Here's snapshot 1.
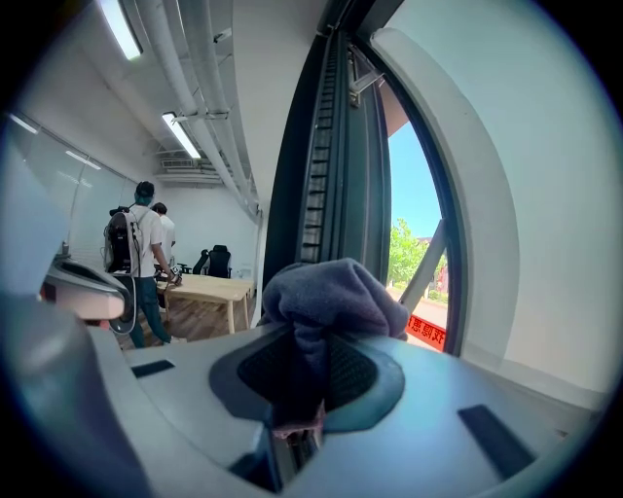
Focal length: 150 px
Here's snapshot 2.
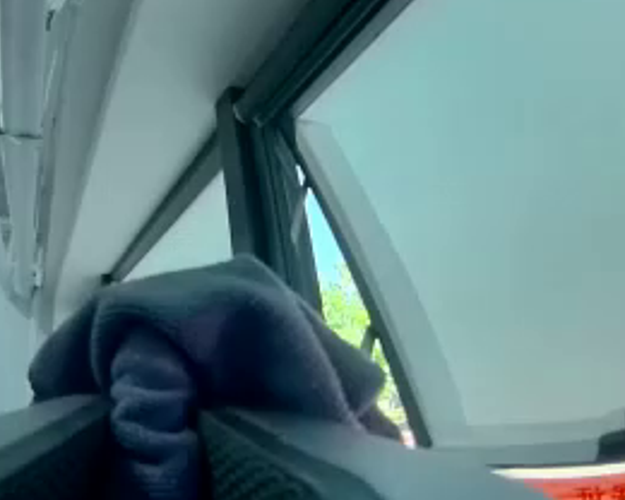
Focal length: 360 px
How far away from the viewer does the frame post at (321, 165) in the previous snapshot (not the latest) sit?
0.11 m

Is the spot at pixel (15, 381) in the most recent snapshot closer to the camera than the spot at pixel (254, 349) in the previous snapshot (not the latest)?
nope

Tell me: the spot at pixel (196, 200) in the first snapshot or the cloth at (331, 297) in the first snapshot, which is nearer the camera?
the cloth at (331, 297) in the first snapshot

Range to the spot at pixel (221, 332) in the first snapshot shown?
1.78 m

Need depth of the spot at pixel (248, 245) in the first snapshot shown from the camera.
3.53 m

